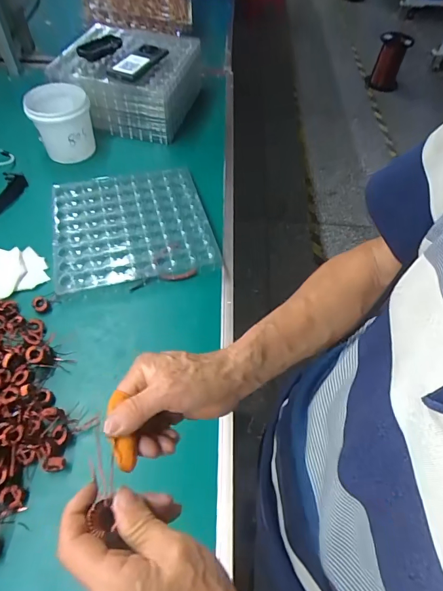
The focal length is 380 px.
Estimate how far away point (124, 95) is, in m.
0.873
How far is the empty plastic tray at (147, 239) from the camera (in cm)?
72.8
